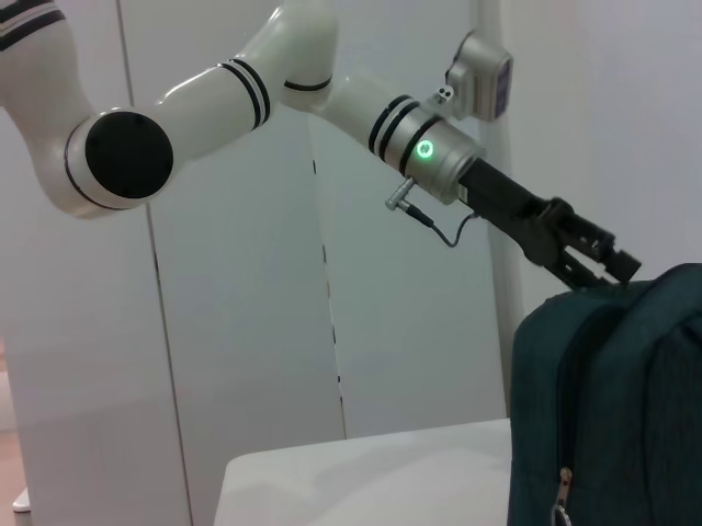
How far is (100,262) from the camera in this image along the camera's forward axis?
137.0 centimetres

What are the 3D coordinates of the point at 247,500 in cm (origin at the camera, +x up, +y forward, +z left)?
(-22.3, 63.5, 10.6)

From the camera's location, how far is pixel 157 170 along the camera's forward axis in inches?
20.52

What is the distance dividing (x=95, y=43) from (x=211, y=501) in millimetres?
979

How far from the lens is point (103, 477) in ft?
4.703

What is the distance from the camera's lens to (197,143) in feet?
1.842

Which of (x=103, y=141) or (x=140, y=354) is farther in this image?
(x=140, y=354)

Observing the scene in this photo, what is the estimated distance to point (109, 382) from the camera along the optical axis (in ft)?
4.608

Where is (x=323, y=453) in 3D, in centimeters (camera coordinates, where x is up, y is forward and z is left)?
(-21.2, 75.4, 4.0)

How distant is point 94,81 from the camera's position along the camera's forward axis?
1.331 metres

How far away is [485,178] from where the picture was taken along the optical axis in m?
0.637

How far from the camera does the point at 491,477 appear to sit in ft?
2.153

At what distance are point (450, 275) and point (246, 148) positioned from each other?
1.626ft

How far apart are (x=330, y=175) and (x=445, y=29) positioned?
0.374 metres

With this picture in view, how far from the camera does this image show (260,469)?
2.332 feet

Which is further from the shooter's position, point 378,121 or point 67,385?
point 67,385

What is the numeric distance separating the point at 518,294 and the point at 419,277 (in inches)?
7.97

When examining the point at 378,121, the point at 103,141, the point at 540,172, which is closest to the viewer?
the point at 103,141

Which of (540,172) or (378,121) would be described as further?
(540,172)

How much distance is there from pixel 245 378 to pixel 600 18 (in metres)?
0.952

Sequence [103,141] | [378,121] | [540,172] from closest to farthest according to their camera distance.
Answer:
[103,141] < [378,121] < [540,172]

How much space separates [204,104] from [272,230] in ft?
2.693

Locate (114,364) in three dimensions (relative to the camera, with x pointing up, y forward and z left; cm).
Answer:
(-20.6, 139.9, 51.0)
